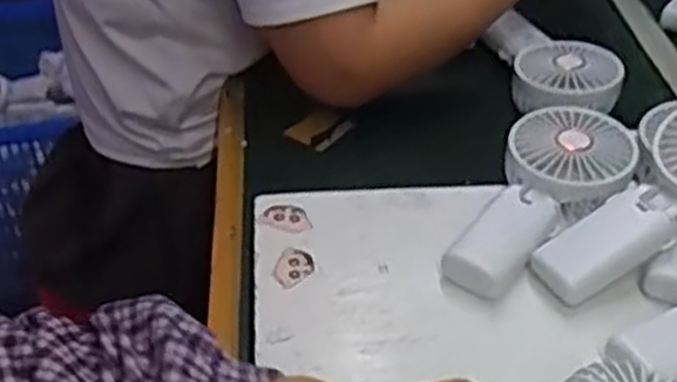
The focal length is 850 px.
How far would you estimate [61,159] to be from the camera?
1196mm

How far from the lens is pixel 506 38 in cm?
86.0

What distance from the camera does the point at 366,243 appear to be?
24.76 inches

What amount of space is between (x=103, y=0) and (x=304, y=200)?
0.33 m

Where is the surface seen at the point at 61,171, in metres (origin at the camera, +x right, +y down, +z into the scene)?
(-0.398, -0.030, 1.182)

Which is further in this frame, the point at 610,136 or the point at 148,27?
the point at 148,27

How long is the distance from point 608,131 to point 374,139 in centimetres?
21.4

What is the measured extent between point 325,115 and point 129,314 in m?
0.44

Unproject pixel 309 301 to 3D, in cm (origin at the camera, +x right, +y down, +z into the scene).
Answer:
(-2.1, 7.6, 58.3)

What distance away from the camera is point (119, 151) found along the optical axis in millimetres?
904

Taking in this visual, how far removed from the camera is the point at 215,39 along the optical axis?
2.711 ft

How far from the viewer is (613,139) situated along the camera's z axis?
0.66m

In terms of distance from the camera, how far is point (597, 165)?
0.65 meters

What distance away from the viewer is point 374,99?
0.81 meters

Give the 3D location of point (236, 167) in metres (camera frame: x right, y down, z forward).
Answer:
(-0.094, -0.022, 0.776)

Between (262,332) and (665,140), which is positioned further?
(665,140)

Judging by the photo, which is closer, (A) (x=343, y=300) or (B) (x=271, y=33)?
(A) (x=343, y=300)

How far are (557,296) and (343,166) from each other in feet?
0.84

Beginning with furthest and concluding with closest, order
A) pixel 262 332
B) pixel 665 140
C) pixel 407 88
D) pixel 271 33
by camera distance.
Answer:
pixel 407 88, pixel 271 33, pixel 665 140, pixel 262 332

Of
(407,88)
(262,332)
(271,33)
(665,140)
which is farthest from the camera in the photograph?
(407,88)

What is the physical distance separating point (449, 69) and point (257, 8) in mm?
214

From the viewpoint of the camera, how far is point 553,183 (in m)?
0.65

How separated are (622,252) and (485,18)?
1.002 ft
